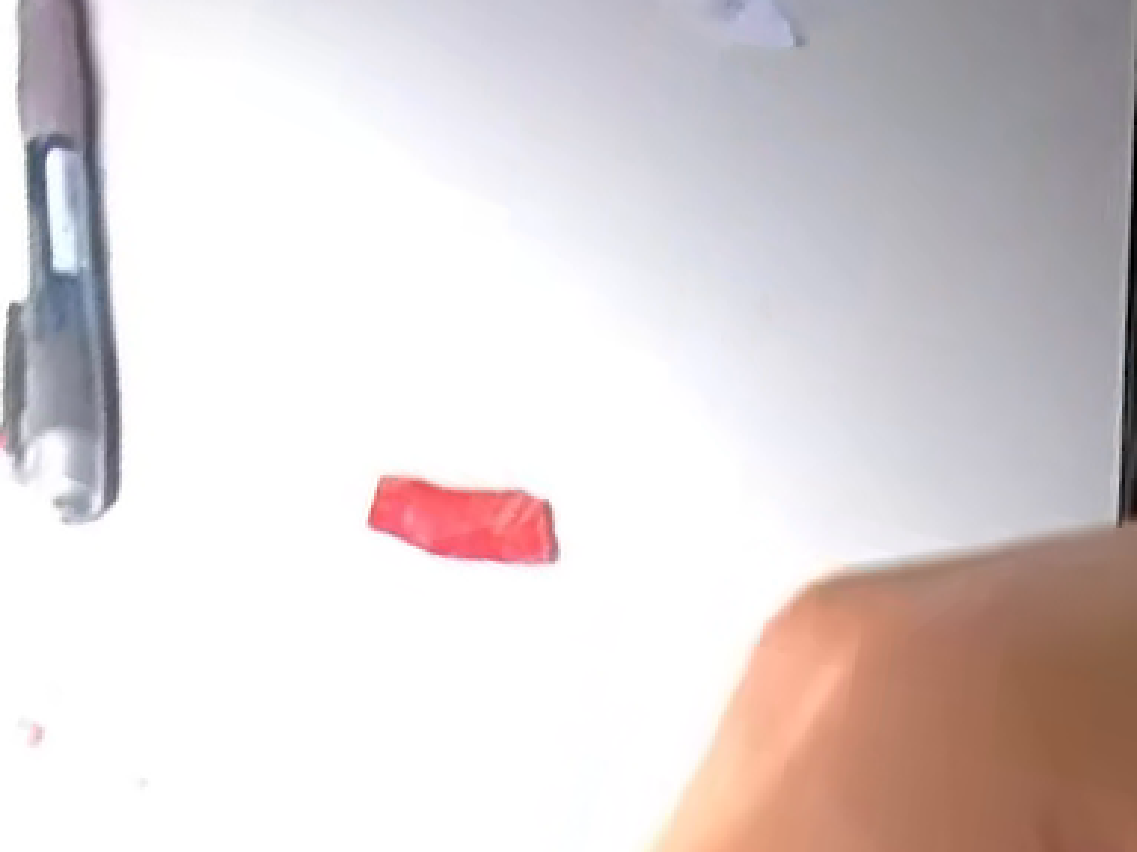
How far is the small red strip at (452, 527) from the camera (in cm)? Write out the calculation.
Opposite edges: (368, 512), (556, 532)
True size ≈ 3.0 cm
Apparent size = √((556 − 368)² + (532 − 512)²) = 189 px
Focal length ≈ 1840 px
Depth = focal length × true size / apparent size = 1840 × 3.0 / 189 = 29.2 cm
